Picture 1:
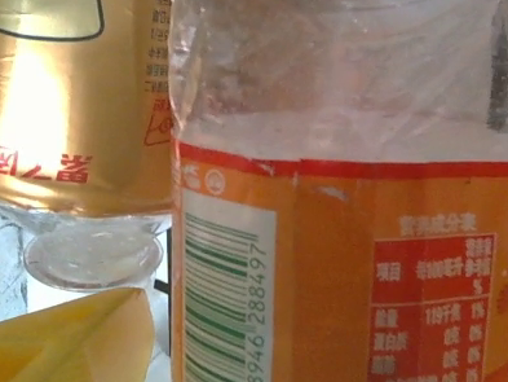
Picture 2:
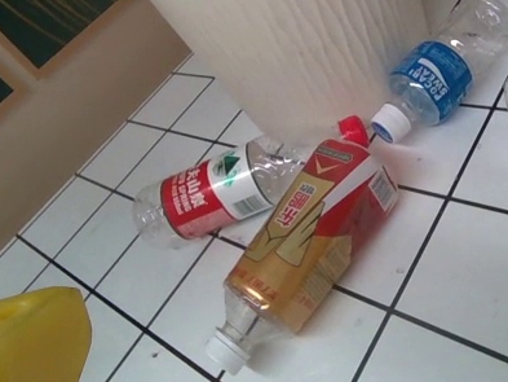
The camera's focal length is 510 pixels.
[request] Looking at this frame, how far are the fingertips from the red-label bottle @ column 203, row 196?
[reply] 37.0cm
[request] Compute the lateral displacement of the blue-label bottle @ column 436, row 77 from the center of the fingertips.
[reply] Right: 8.9cm
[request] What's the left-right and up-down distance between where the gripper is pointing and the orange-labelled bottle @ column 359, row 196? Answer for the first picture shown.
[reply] Right: 0.2cm / up: 3.8cm
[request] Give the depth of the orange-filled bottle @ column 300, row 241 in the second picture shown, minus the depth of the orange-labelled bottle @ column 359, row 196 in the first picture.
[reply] 29.6cm
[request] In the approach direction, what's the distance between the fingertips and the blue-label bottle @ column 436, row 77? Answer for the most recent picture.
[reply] 33.2cm
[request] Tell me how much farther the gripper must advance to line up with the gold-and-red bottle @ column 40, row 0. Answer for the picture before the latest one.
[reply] 1.2cm
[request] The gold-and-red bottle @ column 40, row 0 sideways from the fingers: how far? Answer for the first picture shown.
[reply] Left: 4.7cm
